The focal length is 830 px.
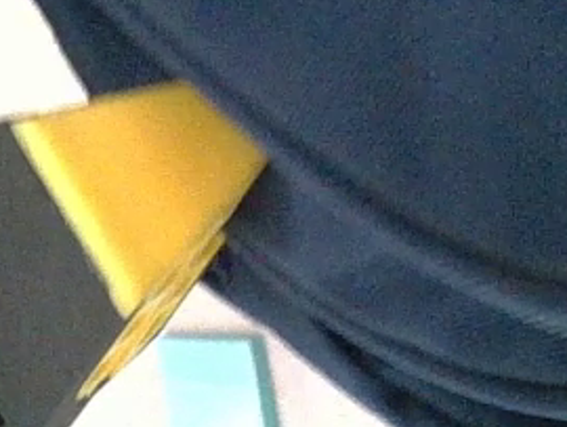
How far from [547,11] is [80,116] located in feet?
0.233

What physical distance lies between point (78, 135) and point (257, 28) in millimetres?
33

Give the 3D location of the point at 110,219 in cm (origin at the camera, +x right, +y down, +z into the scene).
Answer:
(-2.7, 0.1, 12.7)

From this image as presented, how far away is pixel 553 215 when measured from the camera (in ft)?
0.344

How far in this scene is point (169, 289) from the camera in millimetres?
145

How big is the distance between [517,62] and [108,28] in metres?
0.081

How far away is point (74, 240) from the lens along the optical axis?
0.128 meters

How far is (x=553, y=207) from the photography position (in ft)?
0.343

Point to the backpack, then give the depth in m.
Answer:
(515, 49), 0.100 m

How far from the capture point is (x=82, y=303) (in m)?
0.131

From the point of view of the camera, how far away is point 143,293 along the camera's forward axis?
0.421ft

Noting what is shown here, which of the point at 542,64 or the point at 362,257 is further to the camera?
the point at 362,257

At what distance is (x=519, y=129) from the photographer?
4.08 inches

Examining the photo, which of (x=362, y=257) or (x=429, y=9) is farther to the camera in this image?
(x=362, y=257)

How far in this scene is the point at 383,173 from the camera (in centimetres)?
11.6

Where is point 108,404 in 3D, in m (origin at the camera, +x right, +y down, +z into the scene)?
(-0.094, 0.102, 0.441)

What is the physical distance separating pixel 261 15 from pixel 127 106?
2.8cm
